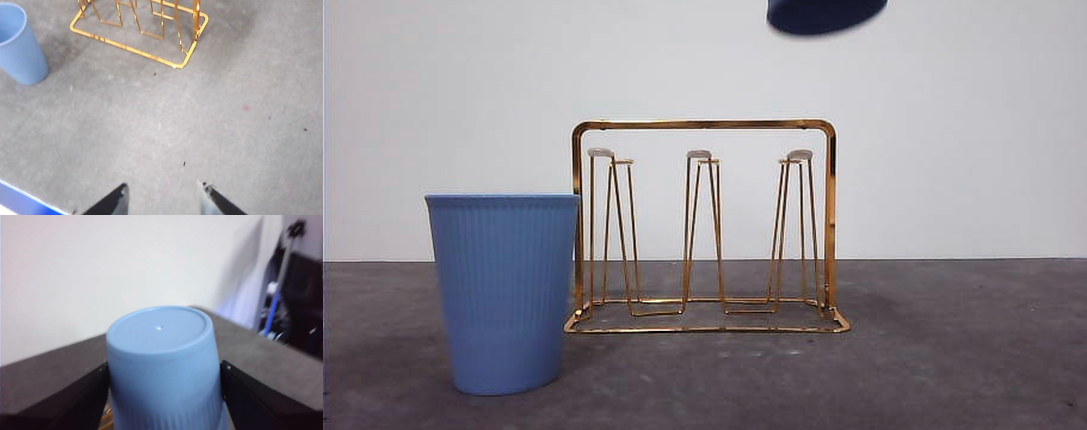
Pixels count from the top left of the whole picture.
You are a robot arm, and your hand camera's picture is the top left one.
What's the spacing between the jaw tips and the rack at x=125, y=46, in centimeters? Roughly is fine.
About 42 centimeters
